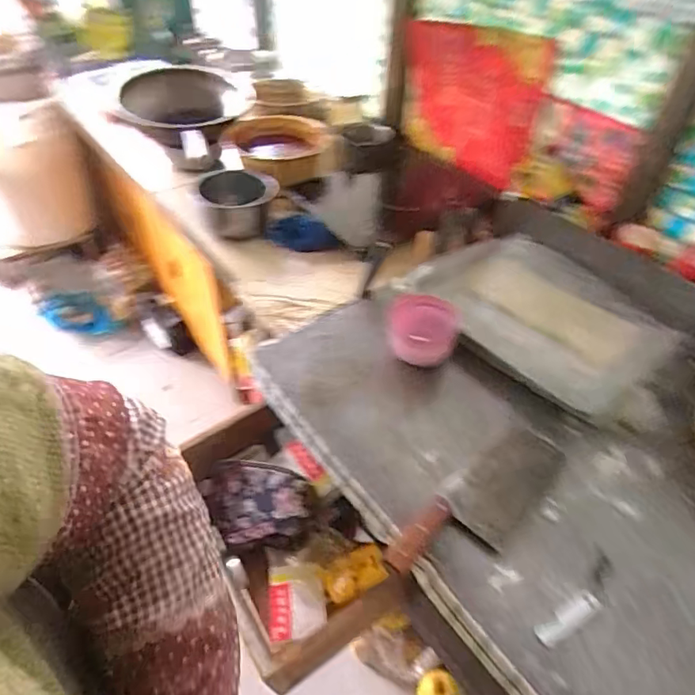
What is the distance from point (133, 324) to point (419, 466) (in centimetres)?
173.1

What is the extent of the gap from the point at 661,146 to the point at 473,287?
0.422m

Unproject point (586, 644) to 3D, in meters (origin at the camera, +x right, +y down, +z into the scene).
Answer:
(0.258, 0.322, 0.539)

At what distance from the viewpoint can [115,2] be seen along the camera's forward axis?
177.3 cm

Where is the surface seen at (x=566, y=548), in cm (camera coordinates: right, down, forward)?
(26.6, 24.5, 60.5)

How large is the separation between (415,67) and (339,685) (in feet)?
5.016

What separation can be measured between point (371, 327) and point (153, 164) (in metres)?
0.953

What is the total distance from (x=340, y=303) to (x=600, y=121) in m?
0.632

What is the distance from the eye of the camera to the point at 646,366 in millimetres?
775

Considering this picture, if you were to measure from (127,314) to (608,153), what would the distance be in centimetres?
180.4

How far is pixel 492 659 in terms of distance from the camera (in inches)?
21.05

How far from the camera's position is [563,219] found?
3.405 feet

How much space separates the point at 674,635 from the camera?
1.788 feet

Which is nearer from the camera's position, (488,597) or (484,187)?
(488,597)

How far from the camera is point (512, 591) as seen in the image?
0.570 metres

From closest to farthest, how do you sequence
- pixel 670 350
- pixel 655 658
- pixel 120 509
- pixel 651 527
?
pixel 120 509 → pixel 655 658 → pixel 651 527 → pixel 670 350

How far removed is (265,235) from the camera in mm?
1093

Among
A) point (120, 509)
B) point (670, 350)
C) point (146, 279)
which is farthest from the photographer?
point (146, 279)

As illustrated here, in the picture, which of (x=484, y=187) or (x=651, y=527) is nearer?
(x=651, y=527)

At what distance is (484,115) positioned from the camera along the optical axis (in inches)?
46.97

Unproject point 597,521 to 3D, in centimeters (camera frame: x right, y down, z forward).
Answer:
(31.8, 22.1, 63.3)

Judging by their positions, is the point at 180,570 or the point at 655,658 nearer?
the point at 180,570

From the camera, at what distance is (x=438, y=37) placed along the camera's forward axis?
1.158 metres
